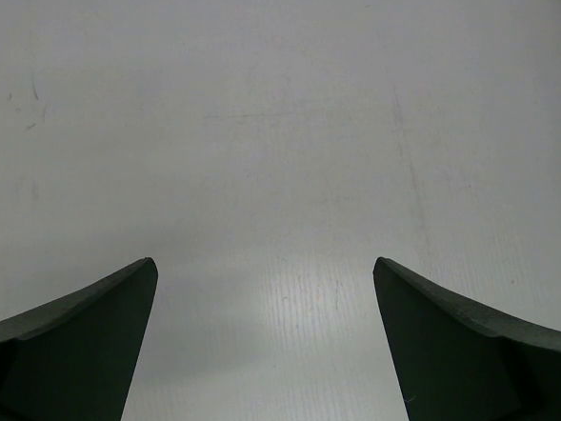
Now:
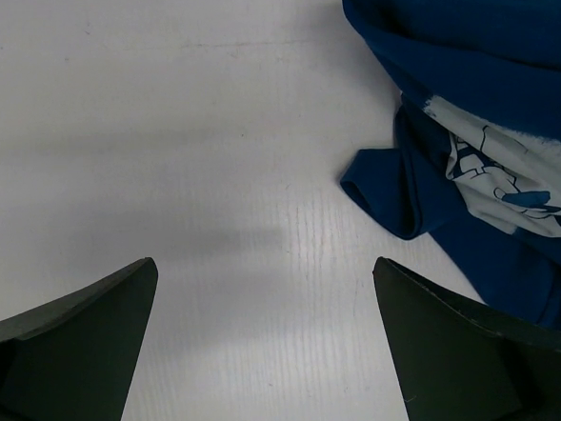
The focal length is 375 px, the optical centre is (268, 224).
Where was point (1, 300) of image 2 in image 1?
hidden
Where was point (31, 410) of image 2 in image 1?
on the gripper
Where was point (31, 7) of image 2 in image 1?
[105, 94]
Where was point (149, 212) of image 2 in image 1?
[181, 230]
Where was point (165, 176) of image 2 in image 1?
[193, 205]
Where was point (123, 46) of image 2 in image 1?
[165, 117]
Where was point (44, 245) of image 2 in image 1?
[103, 254]
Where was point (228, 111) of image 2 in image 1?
[237, 160]
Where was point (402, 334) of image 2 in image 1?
on the gripper
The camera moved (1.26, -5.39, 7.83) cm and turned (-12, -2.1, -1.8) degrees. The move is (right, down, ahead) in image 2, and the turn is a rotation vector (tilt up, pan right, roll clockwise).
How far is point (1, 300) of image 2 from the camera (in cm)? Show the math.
In image 1: hidden, so can't triangulate
Estimated depth ≈ 21.5 cm
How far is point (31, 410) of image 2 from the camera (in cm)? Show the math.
In image 1: it moves with the camera, so can't triangulate
Estimated depth ≈ 7.3 cm
